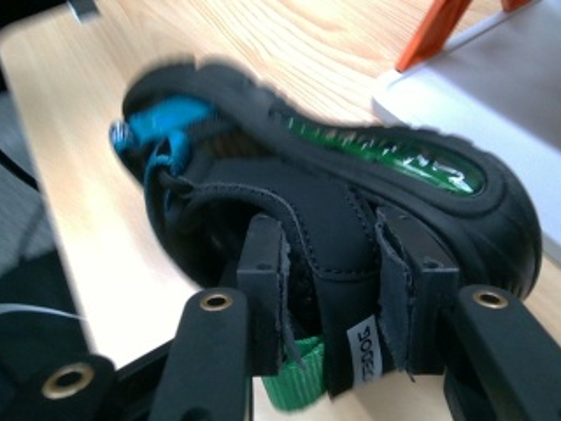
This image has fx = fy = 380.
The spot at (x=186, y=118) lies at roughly 148 millimetres from the camera.
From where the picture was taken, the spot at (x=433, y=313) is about 71 millimetres away.
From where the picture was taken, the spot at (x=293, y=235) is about 95 millimetres away.
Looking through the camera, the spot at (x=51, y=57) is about 347 millimetres away.
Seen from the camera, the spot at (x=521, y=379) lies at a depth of 48 millimetres.
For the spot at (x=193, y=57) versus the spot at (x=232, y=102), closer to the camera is the spot at (x=232, y=102).
